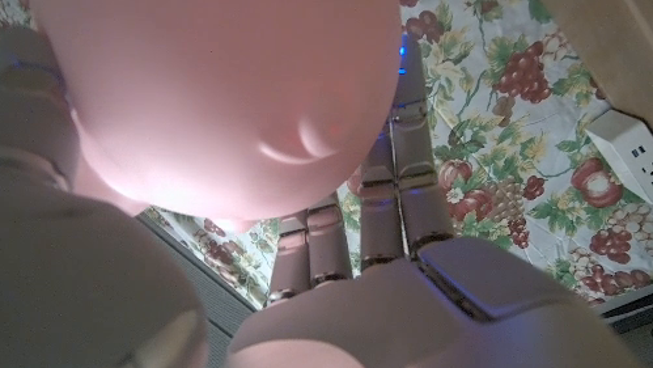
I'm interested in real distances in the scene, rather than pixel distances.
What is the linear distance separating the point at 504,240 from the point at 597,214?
6.43 inches

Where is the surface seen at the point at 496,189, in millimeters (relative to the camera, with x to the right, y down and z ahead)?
(331, 11, 584)

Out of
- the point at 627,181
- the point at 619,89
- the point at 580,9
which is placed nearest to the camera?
the point at 580,9

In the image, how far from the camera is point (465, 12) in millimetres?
485

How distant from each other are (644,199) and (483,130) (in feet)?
0.921

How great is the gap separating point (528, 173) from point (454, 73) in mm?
230

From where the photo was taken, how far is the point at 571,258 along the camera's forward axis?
2.008 ft

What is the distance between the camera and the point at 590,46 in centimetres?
43.8

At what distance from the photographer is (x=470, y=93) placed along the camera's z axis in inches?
20.75

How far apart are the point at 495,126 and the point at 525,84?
72 mm

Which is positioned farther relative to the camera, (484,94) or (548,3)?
(484,94)

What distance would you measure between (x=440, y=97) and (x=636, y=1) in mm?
247

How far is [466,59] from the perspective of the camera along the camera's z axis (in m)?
0.509

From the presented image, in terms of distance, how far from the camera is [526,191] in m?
0.581

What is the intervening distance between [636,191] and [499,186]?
20.6cm

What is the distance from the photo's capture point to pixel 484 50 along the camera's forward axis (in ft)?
1.645

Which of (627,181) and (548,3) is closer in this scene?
(548,3)

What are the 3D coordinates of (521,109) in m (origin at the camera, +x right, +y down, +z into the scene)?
(0.337, -0.117, 0.530)

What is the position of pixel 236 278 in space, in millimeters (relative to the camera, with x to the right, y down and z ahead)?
(-244, 234, 764)

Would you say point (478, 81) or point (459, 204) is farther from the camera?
point (459, 204)

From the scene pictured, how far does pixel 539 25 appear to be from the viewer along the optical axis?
19.02 inches

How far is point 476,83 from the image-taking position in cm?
52.0

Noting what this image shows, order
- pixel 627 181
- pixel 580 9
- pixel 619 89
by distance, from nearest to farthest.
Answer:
pixel 580 9 < pixel 619 89 < pixel 627 181
